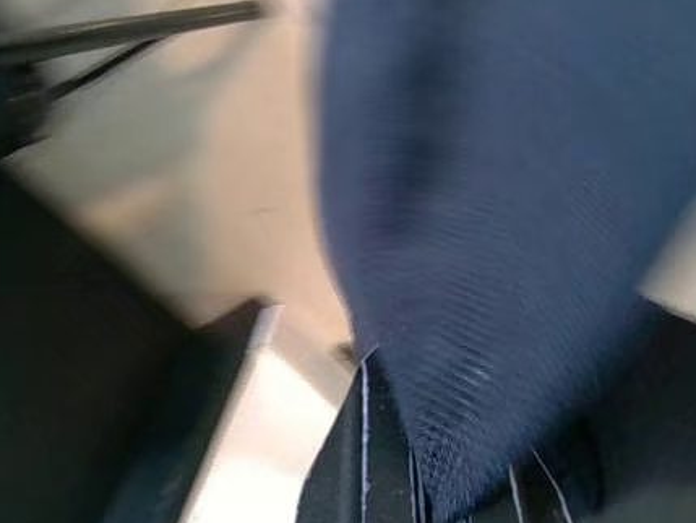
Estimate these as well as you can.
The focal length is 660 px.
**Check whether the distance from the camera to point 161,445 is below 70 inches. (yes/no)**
yes

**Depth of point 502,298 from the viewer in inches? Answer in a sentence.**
The depth of point 502,298 is 2.9 inches.

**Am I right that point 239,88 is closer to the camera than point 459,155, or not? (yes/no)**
no

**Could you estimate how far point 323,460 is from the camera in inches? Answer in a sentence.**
Point 323,460 lies at roughly 2.9 inches from the camera.

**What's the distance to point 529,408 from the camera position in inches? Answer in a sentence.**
The distance from the camera to point 529,408 comes out to 2.8 inches.

